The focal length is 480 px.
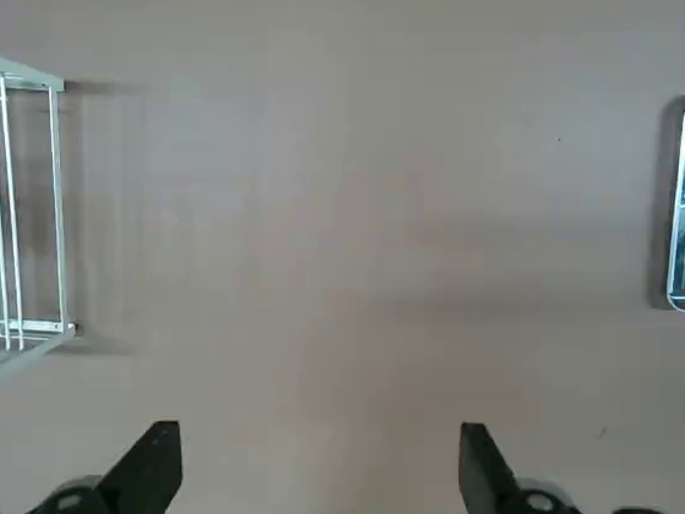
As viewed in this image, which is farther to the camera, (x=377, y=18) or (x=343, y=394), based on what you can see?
(x=343, y=394)

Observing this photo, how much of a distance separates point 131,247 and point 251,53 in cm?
28.1

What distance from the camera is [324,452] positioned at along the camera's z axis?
636 mm

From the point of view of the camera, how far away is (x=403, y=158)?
584 millimetres

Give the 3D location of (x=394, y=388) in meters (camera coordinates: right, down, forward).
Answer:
(0.069, 0.175, 0.623)

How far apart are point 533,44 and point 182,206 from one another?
1.527 ft

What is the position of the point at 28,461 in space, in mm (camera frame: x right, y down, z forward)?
(-434, 283, 644)

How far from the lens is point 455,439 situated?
632mm

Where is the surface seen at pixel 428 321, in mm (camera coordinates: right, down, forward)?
(111, 83, 610)

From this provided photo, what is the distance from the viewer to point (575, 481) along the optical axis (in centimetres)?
63.8

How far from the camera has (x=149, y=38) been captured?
0.57 meters

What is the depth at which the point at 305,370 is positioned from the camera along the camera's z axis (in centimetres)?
62.1

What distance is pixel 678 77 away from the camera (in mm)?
567

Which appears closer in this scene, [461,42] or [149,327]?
[461,42]

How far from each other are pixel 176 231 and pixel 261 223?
10.7 cm

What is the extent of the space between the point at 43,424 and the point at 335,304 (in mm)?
433

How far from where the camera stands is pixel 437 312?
0.61 meters

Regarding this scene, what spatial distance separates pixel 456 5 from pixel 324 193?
267 millimetres

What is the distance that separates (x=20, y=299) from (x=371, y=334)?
0.45 metres

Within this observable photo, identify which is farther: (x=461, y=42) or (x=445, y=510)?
(x=445, y=510)

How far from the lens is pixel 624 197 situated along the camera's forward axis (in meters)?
0.59
